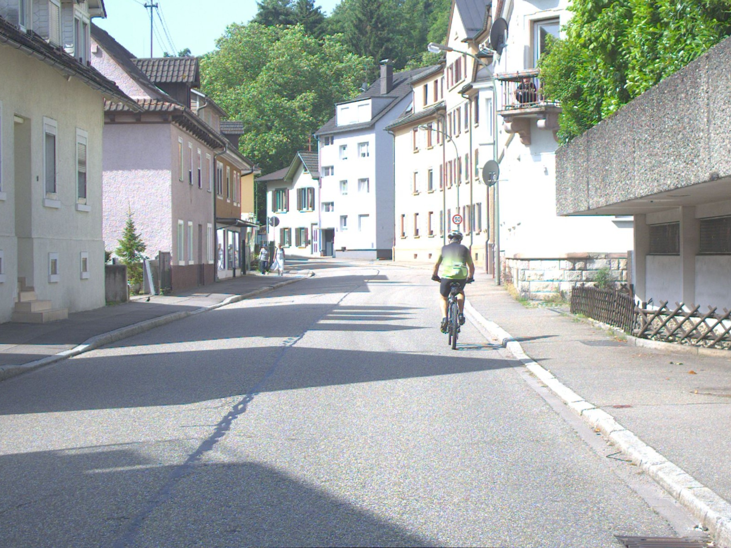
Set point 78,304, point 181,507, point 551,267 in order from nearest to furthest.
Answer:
point 181,507, point 78,304, point 551,267

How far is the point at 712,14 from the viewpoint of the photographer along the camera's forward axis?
53.0 ft

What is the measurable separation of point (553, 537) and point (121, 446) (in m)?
4.79

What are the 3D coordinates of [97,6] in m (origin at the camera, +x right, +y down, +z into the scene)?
(-6.16, -6.10, 35.93)

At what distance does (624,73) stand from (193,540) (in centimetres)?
1709

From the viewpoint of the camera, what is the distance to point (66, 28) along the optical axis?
1280 inches

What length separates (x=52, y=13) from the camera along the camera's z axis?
32167 mm

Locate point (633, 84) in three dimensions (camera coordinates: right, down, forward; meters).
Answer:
(4.04, -2.84, 23.56)

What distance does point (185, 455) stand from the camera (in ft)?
36.6

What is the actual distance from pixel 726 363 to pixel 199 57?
41.2 metres

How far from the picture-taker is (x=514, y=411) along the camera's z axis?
574 inches

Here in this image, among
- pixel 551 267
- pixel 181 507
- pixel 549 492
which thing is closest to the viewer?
pixel 181 507

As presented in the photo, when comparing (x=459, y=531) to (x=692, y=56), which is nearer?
(x=459, y=531)

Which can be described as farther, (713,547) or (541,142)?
(541,142)

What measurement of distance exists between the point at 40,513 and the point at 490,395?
774 centimetres

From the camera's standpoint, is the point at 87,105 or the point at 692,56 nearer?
the point at 692,56

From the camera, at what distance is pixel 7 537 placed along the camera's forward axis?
27.1 ft

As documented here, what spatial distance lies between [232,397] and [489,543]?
7.71 m

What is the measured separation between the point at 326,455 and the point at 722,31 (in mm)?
7317

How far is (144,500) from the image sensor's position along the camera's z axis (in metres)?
9.21

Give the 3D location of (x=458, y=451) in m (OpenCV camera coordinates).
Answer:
(0.69, 1.32, 11.68)

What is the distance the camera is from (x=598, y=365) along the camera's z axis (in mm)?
19456

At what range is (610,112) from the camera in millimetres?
25805
